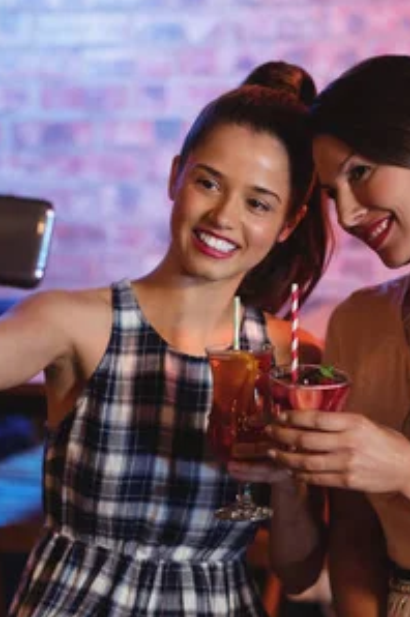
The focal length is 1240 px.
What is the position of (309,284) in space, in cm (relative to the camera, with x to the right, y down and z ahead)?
(19, -4, 229)

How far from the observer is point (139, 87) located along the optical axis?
429 cm

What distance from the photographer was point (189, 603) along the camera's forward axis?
1946mm

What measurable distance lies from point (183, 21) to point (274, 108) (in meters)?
2.31

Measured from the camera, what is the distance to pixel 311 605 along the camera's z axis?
13.0 feet

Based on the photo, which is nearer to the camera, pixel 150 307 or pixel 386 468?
pixel 386 468

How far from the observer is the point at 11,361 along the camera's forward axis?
1875 mm

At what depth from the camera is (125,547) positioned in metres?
1.97

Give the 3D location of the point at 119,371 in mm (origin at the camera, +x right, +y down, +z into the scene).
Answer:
(-139, 102, 2015)

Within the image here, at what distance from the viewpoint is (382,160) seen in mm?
1813

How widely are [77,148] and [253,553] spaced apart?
196 cm

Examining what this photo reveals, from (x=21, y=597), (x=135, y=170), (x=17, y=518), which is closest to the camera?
(x=21, y=597)

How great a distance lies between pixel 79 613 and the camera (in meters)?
1.91

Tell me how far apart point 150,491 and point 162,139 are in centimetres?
245

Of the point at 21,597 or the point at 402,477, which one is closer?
the point at 402,477

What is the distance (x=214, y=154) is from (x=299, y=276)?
37cm

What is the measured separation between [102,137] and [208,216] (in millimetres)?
2412

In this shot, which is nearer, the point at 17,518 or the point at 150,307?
the point at 150,307

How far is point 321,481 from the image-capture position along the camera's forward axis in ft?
5.39

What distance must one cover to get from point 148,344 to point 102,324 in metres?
0.08

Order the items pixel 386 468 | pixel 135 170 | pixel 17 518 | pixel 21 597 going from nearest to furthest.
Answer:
pixel 386 468 < pixel 21 597 < pixel 17 518 < pixel 135 170

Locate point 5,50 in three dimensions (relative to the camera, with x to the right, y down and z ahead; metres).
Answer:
(-0.68, -0.87, 4.36)

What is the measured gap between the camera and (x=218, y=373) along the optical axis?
1845mm
